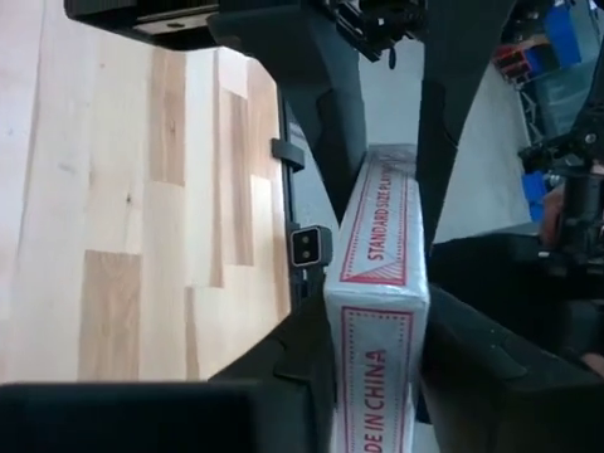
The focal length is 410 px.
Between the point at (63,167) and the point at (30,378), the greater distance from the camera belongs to the point at (63,167).
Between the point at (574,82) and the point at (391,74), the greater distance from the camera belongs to the point at (574,82).
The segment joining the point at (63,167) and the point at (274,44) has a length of 29.6 cm.
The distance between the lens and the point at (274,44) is 11.6 cm.
